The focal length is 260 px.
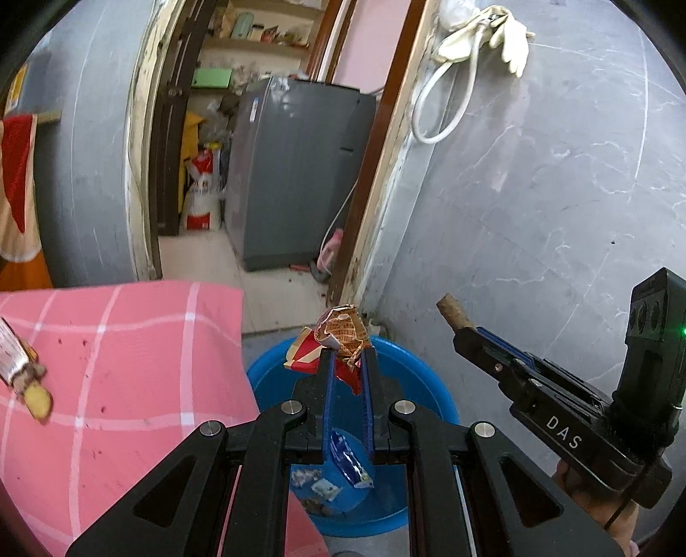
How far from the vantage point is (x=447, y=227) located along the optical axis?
2.320 ft

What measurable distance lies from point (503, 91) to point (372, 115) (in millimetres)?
615

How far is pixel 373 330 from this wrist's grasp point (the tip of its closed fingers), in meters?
0.810

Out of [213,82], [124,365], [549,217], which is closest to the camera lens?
[124,365]

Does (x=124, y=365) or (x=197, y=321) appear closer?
(x=124, y=365)

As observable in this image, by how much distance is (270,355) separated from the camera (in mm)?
306

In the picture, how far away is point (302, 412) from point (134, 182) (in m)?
0.645

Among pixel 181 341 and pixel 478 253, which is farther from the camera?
pixel 478 253

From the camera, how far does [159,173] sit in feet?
3.271

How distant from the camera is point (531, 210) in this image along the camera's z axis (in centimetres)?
47.6

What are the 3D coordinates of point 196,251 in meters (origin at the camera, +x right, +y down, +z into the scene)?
(-0.747, -0.185, 1.167)

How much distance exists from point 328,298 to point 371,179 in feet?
1.699

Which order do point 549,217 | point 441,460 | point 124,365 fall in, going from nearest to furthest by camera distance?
point 441,460 → point 124,365 → point 549,217

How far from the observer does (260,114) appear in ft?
2.421

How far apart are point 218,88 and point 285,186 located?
91.6cm

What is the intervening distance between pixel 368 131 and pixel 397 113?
38.5 centimetres

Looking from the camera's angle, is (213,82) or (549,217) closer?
(549,217)

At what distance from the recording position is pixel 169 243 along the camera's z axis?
45.76 inches

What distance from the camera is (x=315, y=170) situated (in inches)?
38.66

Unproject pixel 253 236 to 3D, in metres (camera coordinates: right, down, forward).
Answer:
(-0.374, -0.213, 1.026)

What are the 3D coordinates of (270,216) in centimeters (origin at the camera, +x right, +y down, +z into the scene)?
(-29.9, -29.1, 100.8)

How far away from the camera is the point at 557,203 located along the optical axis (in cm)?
41.2

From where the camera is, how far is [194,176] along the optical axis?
1170mm

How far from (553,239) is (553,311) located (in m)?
0.160

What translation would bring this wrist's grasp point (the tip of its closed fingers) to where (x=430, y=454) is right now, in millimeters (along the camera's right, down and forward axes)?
(22, 7, -77)

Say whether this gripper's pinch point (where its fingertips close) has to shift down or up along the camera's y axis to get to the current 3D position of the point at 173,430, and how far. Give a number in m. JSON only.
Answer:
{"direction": "down", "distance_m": 0.055}

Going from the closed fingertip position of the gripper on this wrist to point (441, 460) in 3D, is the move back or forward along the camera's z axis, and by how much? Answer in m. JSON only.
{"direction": "back", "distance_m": 0.080}
